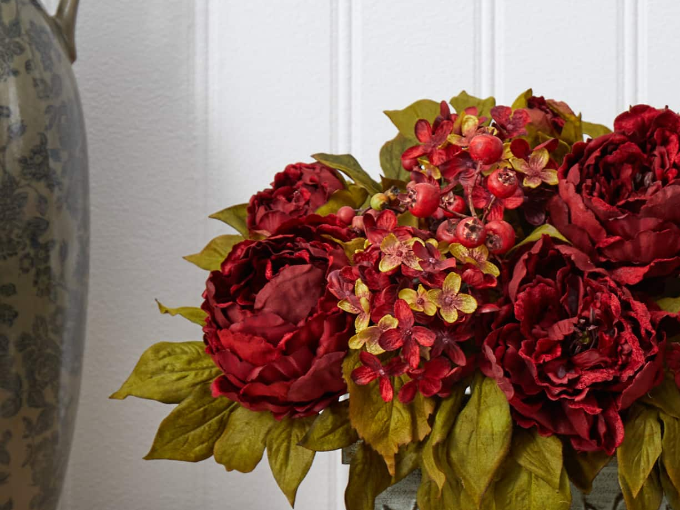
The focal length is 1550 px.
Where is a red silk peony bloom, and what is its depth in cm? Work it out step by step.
Location: (572, 347)
Endpoints: (538, 240), (605, 451)
Span in the image = √((605 − 538)² + (451 − 240)²) = 221 px
Physical span ≈ 11.4 cm
Distance = focal length × physical span / span in the image = 1550 × 11.4 / 221 = 80.0 cm
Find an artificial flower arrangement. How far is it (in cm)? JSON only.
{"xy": [554, 323], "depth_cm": 80.1}
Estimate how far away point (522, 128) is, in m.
0.842
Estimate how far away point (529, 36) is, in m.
1.211
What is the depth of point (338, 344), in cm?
82.8
